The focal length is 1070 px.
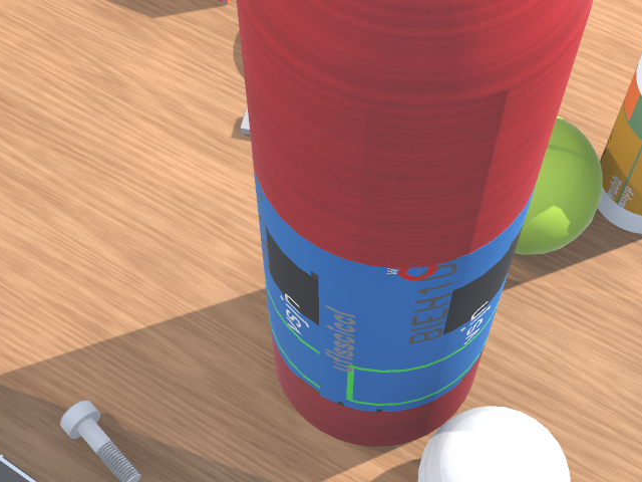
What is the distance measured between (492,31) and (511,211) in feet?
0.269

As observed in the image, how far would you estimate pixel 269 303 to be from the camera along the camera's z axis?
39.9 centimetres

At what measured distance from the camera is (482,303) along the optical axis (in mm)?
353

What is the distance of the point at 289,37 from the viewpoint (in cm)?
24.3

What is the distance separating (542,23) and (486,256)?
0.095 m

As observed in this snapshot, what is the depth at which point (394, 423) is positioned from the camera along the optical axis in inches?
16.46

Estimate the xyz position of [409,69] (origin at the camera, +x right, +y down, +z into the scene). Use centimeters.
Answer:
(1.9, -3.7, 23.5)

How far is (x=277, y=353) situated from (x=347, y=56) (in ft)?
0.691

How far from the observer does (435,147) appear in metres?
0.254

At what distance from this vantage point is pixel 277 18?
244 millimetres

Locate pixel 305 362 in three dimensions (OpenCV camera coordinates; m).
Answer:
(-0.006, 0.044, 0.392)

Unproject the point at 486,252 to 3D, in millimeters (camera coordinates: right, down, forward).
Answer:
(48, 3, 315)

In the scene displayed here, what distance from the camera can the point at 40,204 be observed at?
0.500 metres

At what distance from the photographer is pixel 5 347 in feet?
1.521

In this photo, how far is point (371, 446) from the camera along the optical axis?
0.441 metres
